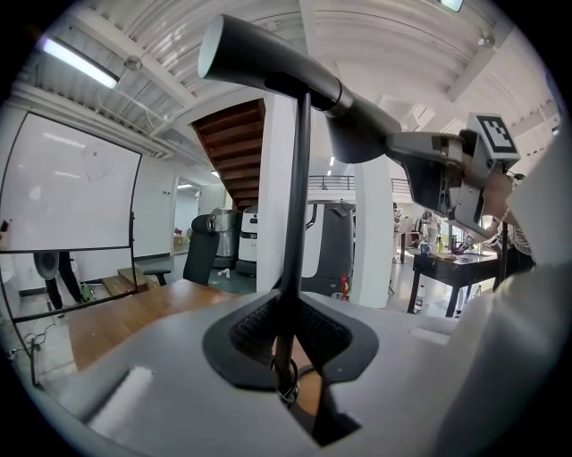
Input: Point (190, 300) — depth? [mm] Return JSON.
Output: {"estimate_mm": 458}
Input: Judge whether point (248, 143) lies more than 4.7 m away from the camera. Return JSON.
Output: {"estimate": false}
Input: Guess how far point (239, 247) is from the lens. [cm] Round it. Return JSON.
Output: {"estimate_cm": 205}
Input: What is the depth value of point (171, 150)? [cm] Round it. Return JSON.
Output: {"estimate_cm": 207}
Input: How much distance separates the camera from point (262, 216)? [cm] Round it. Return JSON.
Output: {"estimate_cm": 122}
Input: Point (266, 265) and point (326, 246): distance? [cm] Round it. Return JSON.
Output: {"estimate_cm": 61}
